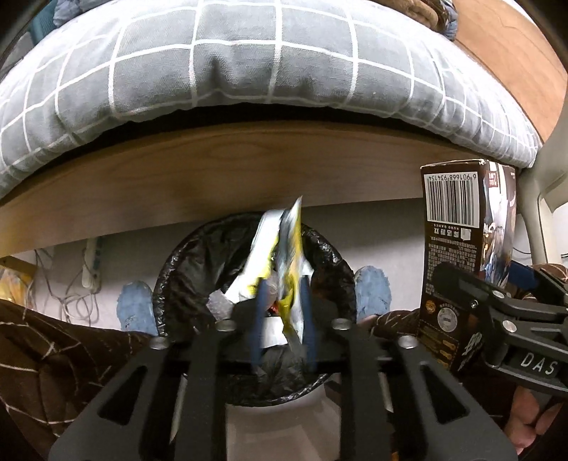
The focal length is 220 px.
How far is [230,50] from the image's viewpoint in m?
0.08

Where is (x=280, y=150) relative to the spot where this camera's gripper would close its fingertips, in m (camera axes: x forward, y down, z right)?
(0.058, -0.109, -0.001)

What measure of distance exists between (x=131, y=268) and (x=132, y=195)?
390 mm

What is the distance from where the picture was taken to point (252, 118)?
15.5 cm

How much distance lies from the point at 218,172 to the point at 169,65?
0.420 feet

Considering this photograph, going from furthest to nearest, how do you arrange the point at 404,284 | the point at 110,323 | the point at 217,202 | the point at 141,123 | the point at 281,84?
the point at 404,284
the point at 110,323
the point at 217,202
the point at 141,123
the point at 281,84

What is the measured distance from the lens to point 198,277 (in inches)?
13.68

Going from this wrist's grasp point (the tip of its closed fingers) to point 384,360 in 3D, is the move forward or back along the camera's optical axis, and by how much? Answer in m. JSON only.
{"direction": "back", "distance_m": 0.067}

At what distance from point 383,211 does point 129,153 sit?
694 mm

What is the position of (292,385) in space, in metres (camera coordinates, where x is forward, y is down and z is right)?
(0.255, 0.215, 0.015)

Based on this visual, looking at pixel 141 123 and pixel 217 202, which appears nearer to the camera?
pixel 141 123

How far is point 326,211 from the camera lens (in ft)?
2.04

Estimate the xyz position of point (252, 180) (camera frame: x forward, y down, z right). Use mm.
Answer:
(230, -57, -32)

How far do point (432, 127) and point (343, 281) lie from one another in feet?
0.75

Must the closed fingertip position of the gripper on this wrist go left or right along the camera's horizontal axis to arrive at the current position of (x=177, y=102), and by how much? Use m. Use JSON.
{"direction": "left", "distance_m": 0.059}

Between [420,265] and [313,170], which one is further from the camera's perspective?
[420,265]

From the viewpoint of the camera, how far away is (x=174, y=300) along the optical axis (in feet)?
0.92

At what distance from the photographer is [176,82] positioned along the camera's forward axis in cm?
8.6

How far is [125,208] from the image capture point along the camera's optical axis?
0.699 ft

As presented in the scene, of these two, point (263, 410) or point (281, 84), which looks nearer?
point (281, 84)

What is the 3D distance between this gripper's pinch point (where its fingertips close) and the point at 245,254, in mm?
261

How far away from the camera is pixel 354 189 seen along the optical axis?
300mm

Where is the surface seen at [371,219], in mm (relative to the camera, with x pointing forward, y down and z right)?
(640, -43, 279)

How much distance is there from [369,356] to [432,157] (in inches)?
11.23

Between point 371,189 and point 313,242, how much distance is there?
0.12 m

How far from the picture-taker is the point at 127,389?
0.04 m

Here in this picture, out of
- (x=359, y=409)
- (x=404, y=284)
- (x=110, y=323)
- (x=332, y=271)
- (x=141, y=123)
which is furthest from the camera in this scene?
(x=404, y=284)
